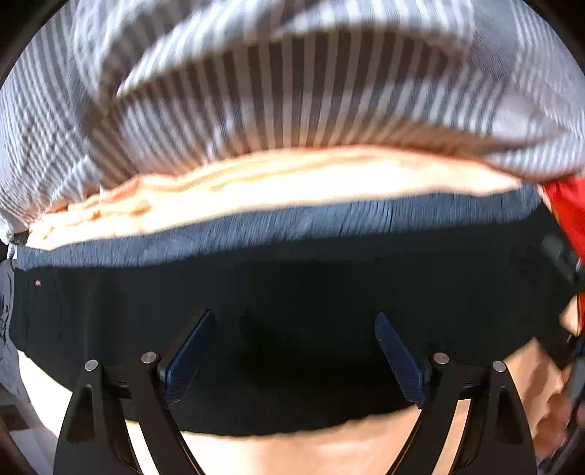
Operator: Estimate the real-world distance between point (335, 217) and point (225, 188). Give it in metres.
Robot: ~0.096 m
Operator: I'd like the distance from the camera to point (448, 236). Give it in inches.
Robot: About 5.9 in from the camera.
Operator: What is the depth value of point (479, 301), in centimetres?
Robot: Roughly 12.8 cm from the viewpoint.
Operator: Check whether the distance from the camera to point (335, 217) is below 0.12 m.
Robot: No.
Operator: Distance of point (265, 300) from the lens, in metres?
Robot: Roughly 0.151 m.
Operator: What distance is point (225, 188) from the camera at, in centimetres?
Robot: Looks like 18.4 cm.
